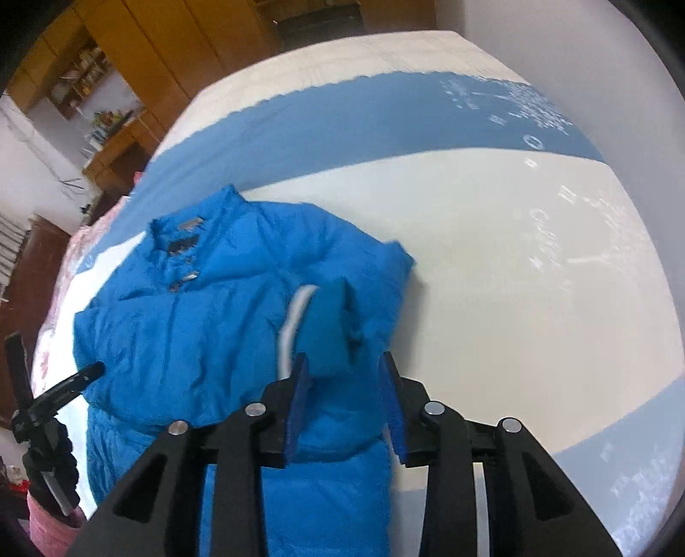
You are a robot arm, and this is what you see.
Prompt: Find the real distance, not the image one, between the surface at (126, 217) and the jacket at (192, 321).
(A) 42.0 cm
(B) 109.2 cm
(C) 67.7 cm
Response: (A) 42.0 cm

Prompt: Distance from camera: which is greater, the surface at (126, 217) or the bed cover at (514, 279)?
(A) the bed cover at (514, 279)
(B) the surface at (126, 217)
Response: (B) the surface at (126, 217)

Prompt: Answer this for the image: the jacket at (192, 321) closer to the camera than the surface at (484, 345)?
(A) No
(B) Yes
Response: (A) No

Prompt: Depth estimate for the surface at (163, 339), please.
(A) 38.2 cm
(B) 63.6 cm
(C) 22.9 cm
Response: (C) 22.9 cm

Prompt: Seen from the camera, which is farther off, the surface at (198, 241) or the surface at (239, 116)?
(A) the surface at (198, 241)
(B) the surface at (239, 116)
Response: (B) the surface at (239, 116)

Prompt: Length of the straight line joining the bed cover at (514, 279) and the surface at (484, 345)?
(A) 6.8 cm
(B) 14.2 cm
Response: (A) 6.8 cm

